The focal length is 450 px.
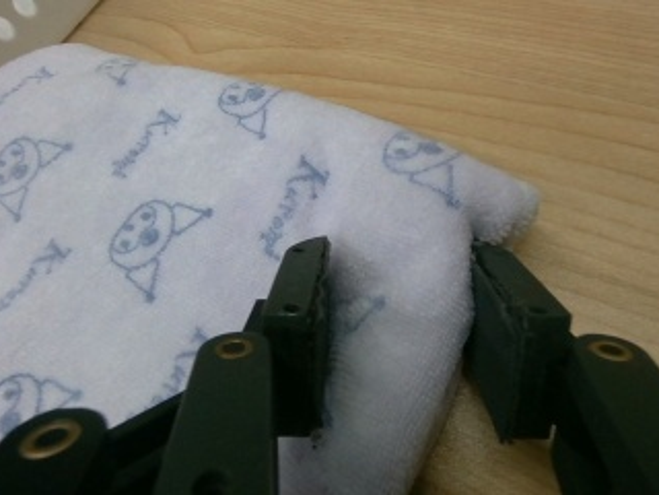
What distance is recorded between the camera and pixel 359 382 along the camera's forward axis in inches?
2.91

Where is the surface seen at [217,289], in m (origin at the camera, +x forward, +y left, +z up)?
(0.106, 0.026, -0.010)

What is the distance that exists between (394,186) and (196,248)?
51 mm

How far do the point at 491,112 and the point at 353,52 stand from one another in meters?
0.058

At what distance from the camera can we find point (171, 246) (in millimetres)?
115

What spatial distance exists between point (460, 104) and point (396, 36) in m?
0.041

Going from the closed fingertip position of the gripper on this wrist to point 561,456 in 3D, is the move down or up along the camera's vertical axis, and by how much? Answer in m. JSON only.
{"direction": "down", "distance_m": 0.026}

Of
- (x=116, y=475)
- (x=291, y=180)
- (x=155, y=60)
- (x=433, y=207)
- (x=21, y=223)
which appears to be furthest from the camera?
(x=155, y=60)

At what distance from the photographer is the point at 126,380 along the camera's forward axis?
102 mm

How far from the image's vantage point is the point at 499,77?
137mm

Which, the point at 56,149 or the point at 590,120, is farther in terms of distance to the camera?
the point at 56,149

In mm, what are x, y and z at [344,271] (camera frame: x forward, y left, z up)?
(84, -3, -4)

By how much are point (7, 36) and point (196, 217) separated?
0.166 meters

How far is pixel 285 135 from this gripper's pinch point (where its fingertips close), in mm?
47

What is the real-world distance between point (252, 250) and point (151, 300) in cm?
2.7

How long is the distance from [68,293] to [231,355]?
7.5 cm

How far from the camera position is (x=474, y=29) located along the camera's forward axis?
5.85 inches

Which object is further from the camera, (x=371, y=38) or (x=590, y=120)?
(x=371, y=38)

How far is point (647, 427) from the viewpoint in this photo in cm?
4.9

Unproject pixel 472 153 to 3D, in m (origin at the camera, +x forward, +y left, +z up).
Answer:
(0.128, -0.042, 0.027)

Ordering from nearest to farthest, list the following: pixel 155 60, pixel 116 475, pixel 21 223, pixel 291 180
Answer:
pixel 116 475 → pixel 291 180 → pixel 21 223 → pixel 155 60

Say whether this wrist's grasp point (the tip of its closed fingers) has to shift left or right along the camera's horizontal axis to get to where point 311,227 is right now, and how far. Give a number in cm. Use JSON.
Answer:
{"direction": "left", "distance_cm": 1.9}

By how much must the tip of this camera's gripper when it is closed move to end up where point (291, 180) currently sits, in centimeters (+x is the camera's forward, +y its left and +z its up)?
(0.1, 2.5, 2.3)

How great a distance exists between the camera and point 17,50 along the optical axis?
0.212 meters

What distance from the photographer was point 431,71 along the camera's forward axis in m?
0.147

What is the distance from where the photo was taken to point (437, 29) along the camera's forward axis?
15.4cm

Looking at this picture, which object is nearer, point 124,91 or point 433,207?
point 433,207
